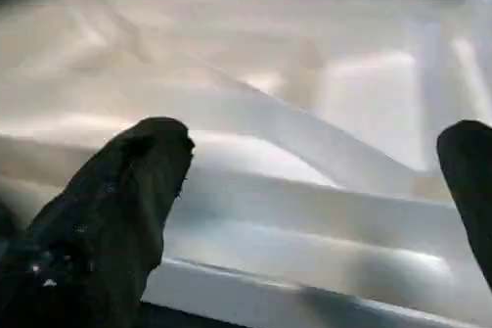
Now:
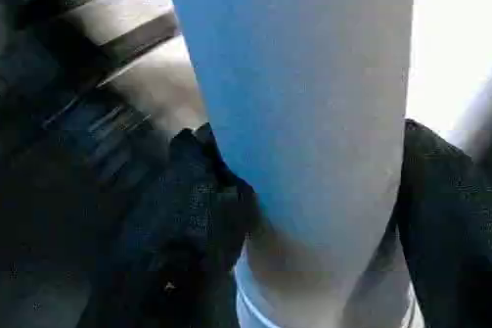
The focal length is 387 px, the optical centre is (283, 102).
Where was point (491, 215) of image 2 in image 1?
on the gripper
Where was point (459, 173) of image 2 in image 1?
on the gripper
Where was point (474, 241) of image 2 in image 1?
on the gripper
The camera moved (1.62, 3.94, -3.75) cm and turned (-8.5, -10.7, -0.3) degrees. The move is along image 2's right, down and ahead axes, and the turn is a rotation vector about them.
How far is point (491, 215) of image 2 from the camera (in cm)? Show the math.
Same point in image 1: it moves with the camera, so can't triangulate
Estimated depth ~ 6.8 cm
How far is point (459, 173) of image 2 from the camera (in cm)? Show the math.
Same point in image 1: it moves with the camera, so can't triangulate
Estimated depth ~ 7.7 cm
